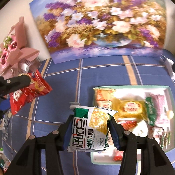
greater camera distance (point x=139, y=110, point x=124, y=80)	point x=124, y=80
the blue plaid tablecloth at x=102, y=75 depth estimate (m)	0.315
Distance (the blue plaid tablecloth at x=102, y=75, point x=80, y=160) (m)	0.310
point x=94, y=131 z-depth (m)	0.090
closer to camera (point x=63, y=140 vs point x=80, y=160)	point x=63, y=140
point x=124, y=80–point x=94, y=131 distance (m)	0.248
